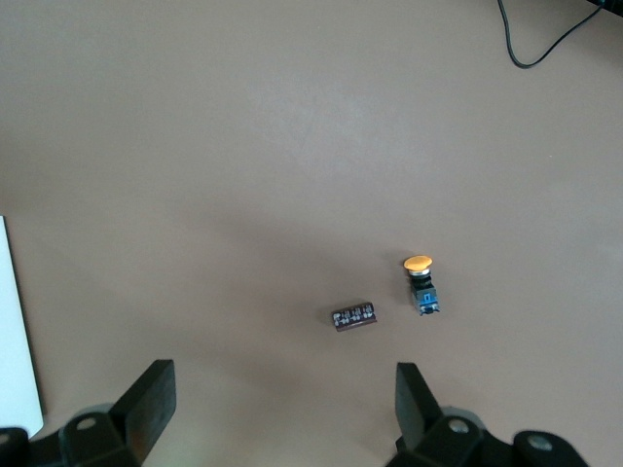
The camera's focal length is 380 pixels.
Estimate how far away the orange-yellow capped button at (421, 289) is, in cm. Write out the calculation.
Real span ≈ 8.2 cm
Edge pixels: (416, 256), (425, 313)
Apparent span = √((425 − 416)² + (313 − 256)²) = 58 px
Distance from the camera = focal length × real span ÷ apparent span = 380 × 8.2 ÷ 58 = 53.7 cm
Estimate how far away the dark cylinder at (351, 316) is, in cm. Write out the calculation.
Real span ≈ 6.2 cm
Edge pixels: (333, 321), (374, 311)
Apparent span = √((374 − 333)² + (321 − 311)²) = 42 px
Distance from the camera = focal length × real span ÷ apparent span = 380 × 6.2 ÷ 42 = 56.1 cm
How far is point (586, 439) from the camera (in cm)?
59.5
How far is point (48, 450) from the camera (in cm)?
10.2
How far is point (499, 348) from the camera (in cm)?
57.7
